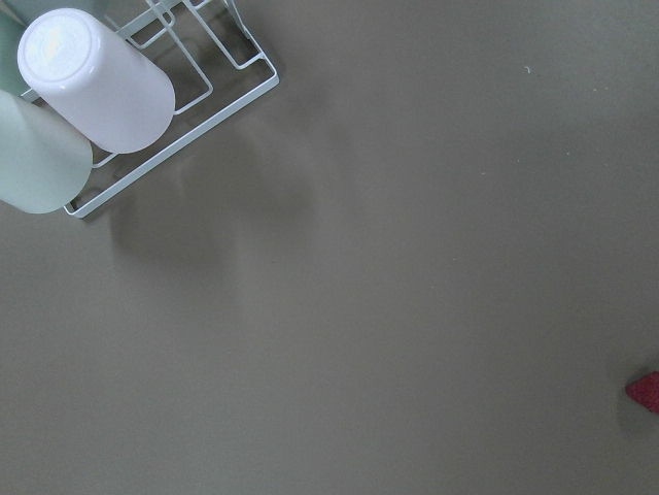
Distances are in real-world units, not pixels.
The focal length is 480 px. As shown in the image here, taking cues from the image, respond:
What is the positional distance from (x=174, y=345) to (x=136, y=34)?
295 millimetres

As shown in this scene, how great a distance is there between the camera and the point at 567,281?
39.7cm

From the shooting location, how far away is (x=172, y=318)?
416 millimetres

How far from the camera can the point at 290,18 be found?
1.478 ft

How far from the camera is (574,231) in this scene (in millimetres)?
402

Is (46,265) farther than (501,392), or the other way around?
(46,265)

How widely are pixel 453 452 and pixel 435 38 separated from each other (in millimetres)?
359

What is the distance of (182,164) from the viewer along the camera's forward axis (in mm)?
437

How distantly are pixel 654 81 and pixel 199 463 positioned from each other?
509 mm

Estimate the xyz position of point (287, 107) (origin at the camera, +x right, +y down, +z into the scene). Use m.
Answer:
(-0.039, -0.130, 0.437)

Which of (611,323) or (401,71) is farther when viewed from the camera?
(401,71)

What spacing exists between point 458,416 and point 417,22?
0.35m

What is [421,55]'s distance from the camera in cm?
43.6

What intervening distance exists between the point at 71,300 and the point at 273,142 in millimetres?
228

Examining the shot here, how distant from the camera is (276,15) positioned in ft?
1.48

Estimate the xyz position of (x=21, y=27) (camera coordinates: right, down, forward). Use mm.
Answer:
(-229, -165, 352)

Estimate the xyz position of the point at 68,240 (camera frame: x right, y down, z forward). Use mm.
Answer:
(-237, -9, 434)

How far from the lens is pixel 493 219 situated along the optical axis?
40.9 centimetres

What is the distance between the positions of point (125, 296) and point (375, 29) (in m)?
0.33

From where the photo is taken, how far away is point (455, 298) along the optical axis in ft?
1.32

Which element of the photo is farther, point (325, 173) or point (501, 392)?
point (325, 173)
